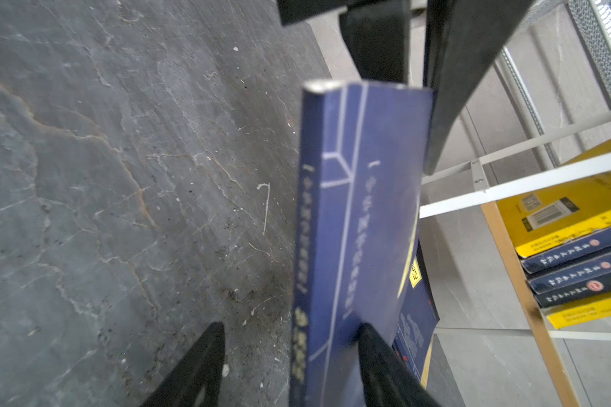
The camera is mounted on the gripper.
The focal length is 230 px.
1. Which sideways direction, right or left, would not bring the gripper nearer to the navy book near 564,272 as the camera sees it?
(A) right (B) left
(B)
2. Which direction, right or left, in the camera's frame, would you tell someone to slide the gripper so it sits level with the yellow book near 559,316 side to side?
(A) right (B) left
(A)
